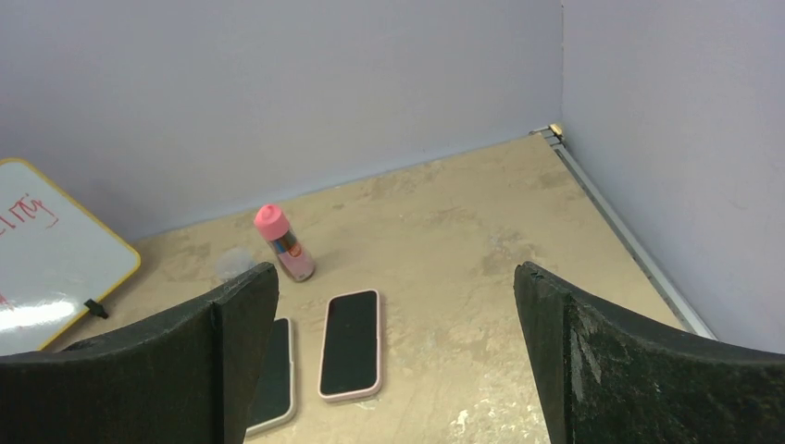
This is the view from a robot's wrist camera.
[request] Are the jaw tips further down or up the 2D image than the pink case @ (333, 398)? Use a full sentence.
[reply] In the 2D image, the jaw tips appear further up.
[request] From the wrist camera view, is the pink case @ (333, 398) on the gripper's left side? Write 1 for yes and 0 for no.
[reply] 1
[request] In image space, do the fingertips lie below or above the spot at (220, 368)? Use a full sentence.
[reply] The fingertips appear above the spot at (220, 368) in the frame.
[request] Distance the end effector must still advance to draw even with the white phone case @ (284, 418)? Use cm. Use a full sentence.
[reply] In the gripper's forward direction, the gap from the tips to the white phone case @ (284, 418) measures 3.2 centimetres.
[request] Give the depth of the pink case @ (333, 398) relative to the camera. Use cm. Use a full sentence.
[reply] The distance between the lens and the pink case @ (333, 398) is 45.2 centimetres.
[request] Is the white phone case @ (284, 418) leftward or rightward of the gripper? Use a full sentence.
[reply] The side of the gripper that the white phone case @ (284, 418) is on is the left.
